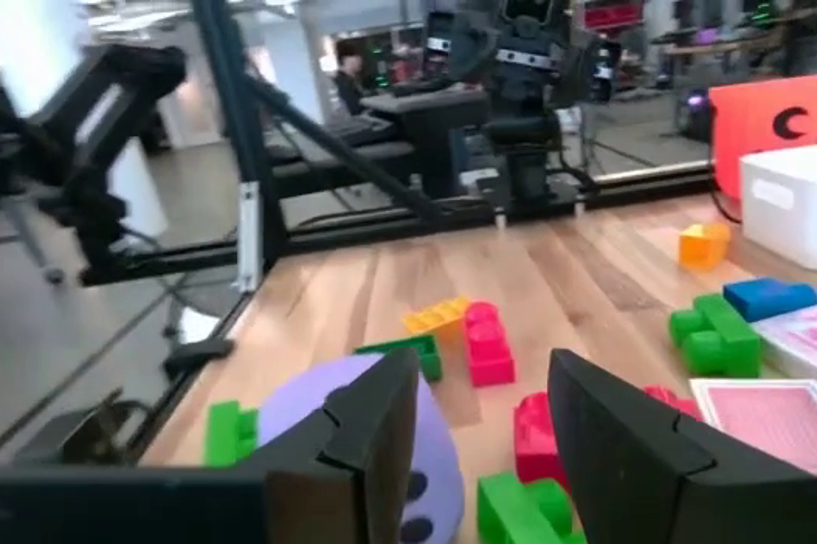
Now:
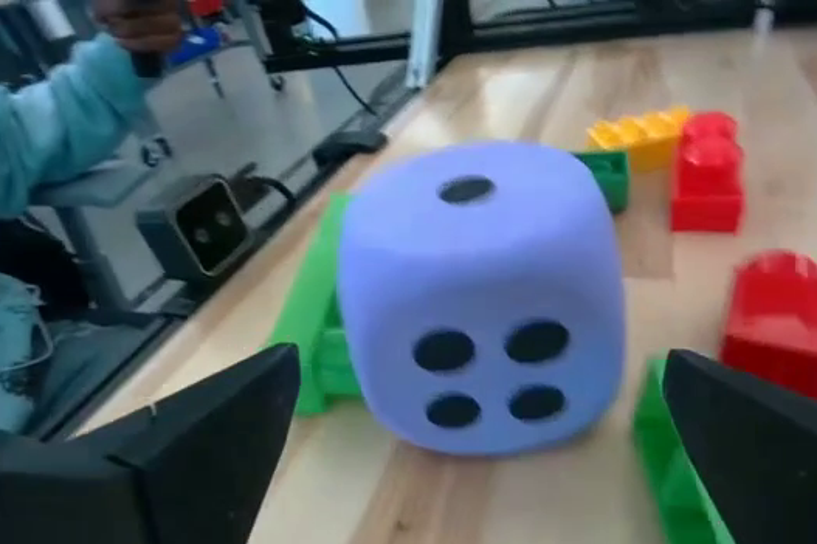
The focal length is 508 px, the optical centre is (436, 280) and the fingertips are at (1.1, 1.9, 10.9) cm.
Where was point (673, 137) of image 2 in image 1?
[461, 318]
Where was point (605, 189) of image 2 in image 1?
[424, 367]
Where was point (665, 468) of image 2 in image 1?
out of view
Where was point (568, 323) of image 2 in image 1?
[425, 470]
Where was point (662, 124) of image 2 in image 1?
[452, 310]
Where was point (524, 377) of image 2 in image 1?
[404, 514]
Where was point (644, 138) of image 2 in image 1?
[442, 323]
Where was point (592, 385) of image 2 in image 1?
[447, 510]
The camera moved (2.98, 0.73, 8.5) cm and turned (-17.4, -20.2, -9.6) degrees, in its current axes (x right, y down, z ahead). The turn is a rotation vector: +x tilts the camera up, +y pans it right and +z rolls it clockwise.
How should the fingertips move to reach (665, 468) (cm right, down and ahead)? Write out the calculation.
In image 1: out of view, so can't triangulate
Depth by eye ~ 14.8 cm
Right of the camera = (x - centre x) * depth / focal length = (665 - 436) * 14.8 / 508 = 6.7 cm
Down from the camera = (y - centre y) * depth / focal length = (468 - 280) * 14.8 / 508 = 5.5 cm
Offset = (right, down, depth) - fingertips = (6.7, 5.5, 14.8) - (1.1, 1.9, 10.9) = (5.6, 3.6, 3.9) cm
Would closing now pinch that exact spot? no
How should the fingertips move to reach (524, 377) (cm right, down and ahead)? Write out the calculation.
In image 1: (404, 514)
Lens distortion: small
Without the rotation = (404, 514) rotated by (17.4, 20.2, 9.6) degrees = (558, 355)
Shift in x = 558 - 524 = 34 px
Pixels from centre = 558 - 436 = 122 px
Depth = (focal length * move right - pixels from centre * move ahead) / shift = (508 * 2.98 - 122 * 8.5) / 34 = (1513.84 - 1037) / 34 = 476.84 / 34 = 14.0 cm
Right of the camera = (x - centre x) * depth / focal length = (524 - 436) * 14.0 / 508 = 2.4 cm
Down from the camera = (y - centre y) * depth / focal length = (377 - 280) * 14.0 / 508 = 2.7 cm
Offset = (right, down, depth) - fingertips = (2.4, 2.7, 14.0) - (1.1, 1.9, 10.9) = (1.3, 0.8, 3.1) cm
Would closing now pinch that exact spot? no
